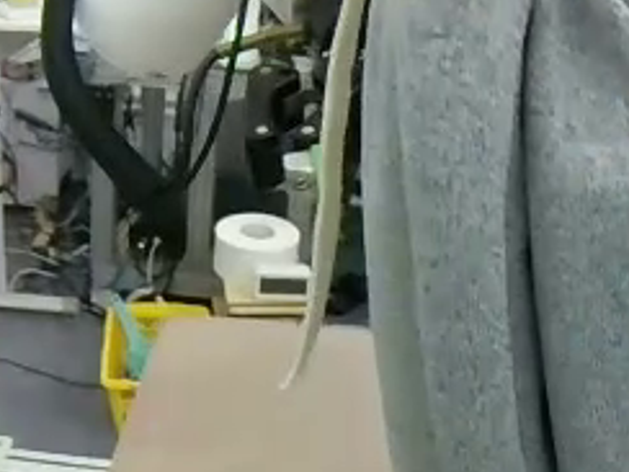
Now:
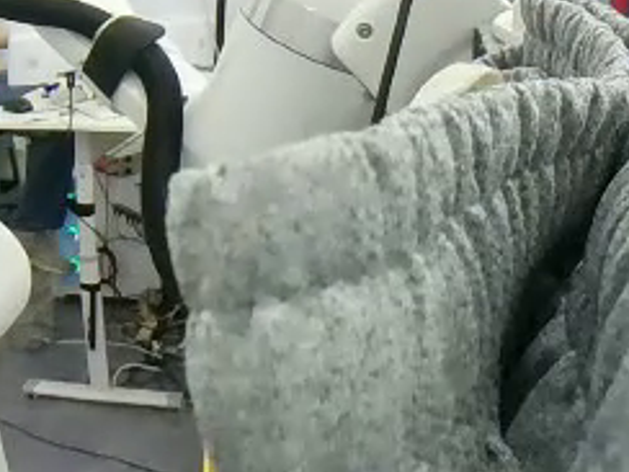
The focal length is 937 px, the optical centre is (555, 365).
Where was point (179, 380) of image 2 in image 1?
[76, 286]
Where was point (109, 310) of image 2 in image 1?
[7, 217]
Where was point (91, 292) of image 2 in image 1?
out of view
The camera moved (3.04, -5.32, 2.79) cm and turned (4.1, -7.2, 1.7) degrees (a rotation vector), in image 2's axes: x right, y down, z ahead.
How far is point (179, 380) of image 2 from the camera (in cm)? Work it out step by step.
Same point in image 1: (76, 286)
Lens distortion: too large to triangulate
Estimated depth ≈ 254.6 cm
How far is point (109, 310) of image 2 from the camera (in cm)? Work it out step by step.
Same point in image 1: (7, 217)
Lens distortion: too large to triangulate
Estimated depth ≈ 272.3 cm
